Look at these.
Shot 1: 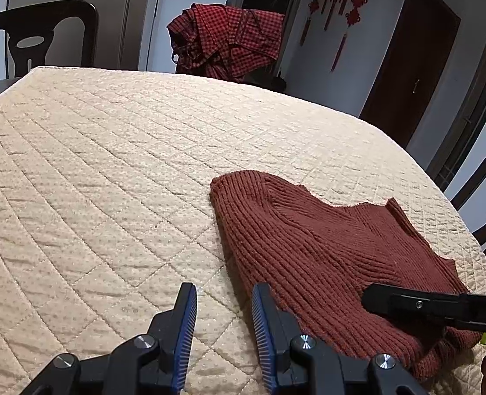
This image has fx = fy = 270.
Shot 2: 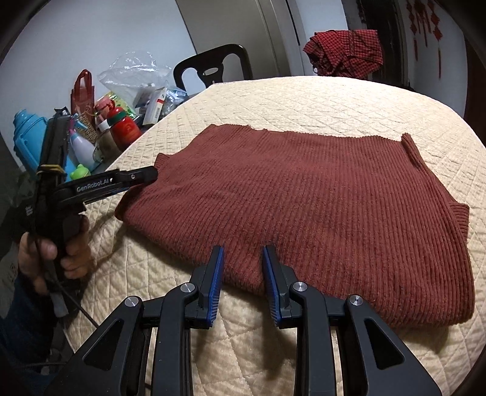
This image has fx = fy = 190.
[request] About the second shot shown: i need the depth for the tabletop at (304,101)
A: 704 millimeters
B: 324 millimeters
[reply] B: 324 millimeters
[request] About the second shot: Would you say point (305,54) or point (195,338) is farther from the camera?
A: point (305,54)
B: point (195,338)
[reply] A: point (305,54)
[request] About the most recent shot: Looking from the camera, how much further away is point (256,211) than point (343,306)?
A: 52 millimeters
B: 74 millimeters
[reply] B: 74 millimeters
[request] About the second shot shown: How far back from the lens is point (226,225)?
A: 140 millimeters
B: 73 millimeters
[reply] A: 140 millimeters
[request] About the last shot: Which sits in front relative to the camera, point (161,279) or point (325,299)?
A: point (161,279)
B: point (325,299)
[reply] B: point (325,299)
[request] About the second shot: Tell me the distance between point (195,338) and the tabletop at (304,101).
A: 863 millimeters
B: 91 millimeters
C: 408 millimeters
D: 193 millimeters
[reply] C: 408 millimeters
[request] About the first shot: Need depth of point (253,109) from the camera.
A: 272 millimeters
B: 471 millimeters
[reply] B: 471 millimeters
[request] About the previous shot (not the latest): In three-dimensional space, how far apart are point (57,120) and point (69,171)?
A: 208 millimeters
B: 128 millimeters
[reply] B: 128 millimeters
